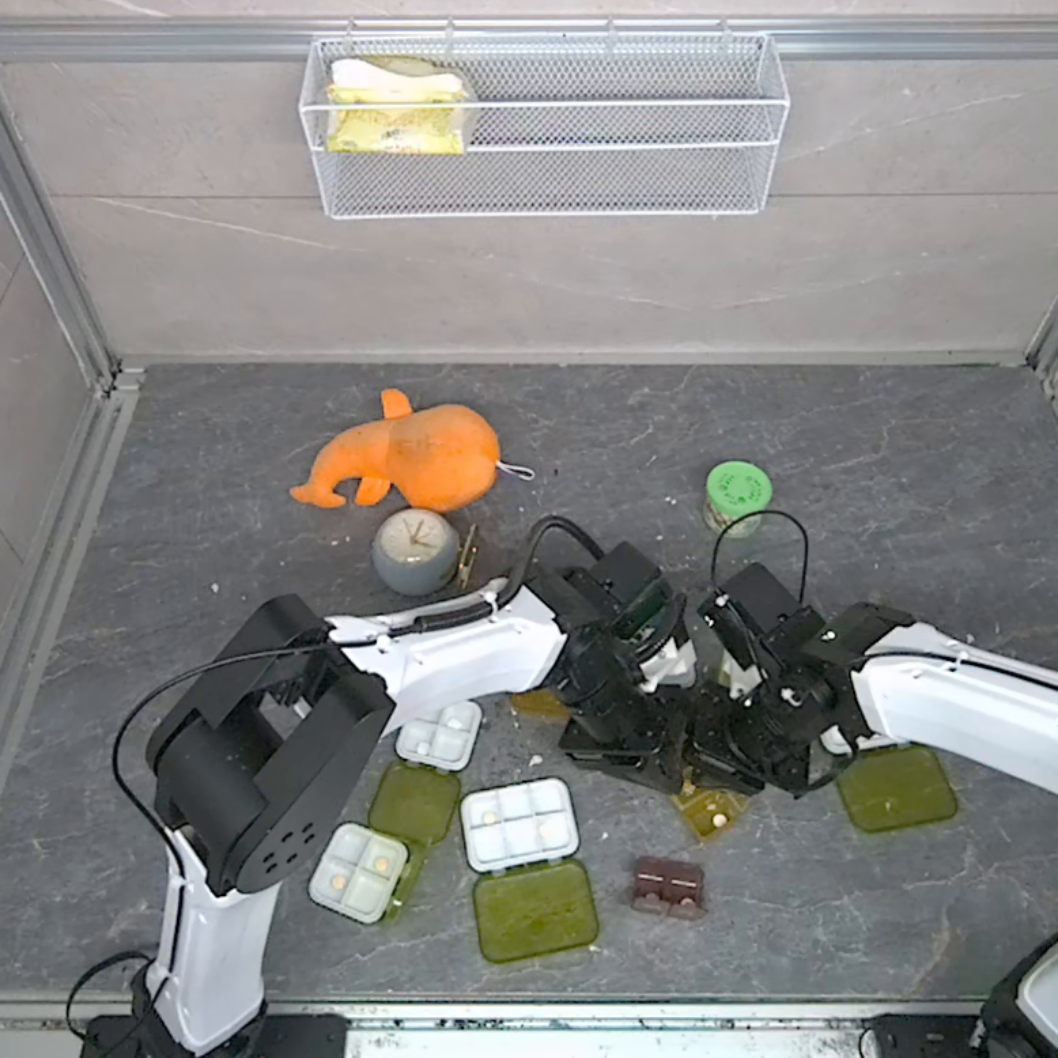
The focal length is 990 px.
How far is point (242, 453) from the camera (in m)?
1.147
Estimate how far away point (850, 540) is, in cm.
106.8
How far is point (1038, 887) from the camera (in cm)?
84.1
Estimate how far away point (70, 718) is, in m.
0.947
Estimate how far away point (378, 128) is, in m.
0.879
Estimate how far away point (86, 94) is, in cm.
99.7
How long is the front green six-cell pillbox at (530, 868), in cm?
14.3
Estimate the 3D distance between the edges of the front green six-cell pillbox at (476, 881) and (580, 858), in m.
0.090
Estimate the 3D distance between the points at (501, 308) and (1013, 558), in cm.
63.5
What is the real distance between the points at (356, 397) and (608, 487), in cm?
32.7
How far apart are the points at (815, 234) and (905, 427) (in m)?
0.253
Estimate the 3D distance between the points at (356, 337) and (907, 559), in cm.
70.0
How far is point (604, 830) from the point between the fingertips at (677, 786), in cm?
7.8
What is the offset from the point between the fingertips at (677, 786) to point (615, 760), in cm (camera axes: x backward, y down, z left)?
5.3, -3.9, 5.8
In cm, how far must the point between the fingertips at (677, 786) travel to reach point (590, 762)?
9.4
